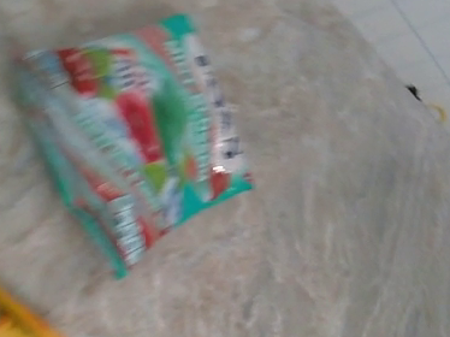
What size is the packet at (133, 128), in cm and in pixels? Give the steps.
True size ≈ 12.0 cm
Edge pixels: (95, 41), (176, 225)
Size in pixels = √((176 - 95)² + (225 - 41)²) = 201 px
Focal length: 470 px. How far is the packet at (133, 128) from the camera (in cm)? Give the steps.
Distance from the camera = focal length · true size / size in pixels = 470 · 12.0 / 201 = 28.1 cm
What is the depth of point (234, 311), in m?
0.360
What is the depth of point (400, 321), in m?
0.567
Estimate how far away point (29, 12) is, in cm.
26.3
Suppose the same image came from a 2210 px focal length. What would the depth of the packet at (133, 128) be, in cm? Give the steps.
Distance from the camera = focal length · true size / size in pixels = 2210 · 12.0 / 201 = 131.9 cm
